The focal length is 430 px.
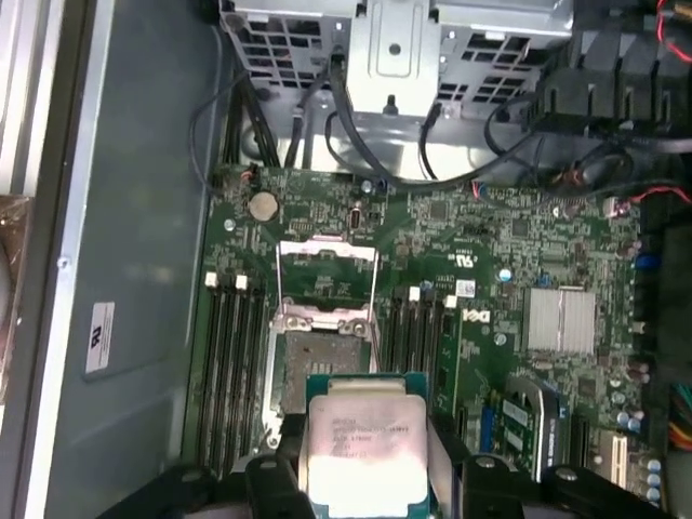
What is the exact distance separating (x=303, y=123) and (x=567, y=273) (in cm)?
21.9

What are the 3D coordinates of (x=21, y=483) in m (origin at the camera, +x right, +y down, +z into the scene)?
(-0.111, 0.076, 0.146)

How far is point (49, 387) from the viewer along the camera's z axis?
0.490ft

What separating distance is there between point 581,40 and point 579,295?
0.157 meters

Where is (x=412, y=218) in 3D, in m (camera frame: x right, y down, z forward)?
(0.049, -0.032, 0.302)

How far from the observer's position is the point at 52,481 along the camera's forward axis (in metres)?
0.151

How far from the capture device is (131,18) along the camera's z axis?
0.583 feet

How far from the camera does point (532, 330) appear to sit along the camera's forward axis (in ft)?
0.928

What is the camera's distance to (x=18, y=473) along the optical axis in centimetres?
14.7

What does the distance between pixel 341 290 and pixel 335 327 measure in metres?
0.026

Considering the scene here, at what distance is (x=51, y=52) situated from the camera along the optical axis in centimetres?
33.4

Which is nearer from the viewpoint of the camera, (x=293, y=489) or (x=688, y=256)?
(x=293, y=489)

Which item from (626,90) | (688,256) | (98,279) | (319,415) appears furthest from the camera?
(688,256)

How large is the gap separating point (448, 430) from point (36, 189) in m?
0.168

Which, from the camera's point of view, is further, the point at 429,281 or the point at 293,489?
the point at 429,281

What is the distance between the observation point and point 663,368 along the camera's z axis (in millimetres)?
269

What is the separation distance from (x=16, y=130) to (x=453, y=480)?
0.397m

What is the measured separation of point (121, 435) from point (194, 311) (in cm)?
9.7

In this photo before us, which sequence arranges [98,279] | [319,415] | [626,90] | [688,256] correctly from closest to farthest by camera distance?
[319,415] < [98,279] < [626,90] < [688,256]

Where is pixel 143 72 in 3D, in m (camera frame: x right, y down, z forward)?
(-0.092, -0.088, 0.195)

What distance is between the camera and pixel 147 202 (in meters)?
0.217

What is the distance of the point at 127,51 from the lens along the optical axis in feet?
0.580

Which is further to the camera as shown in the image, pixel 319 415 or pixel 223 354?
pixel 223 354
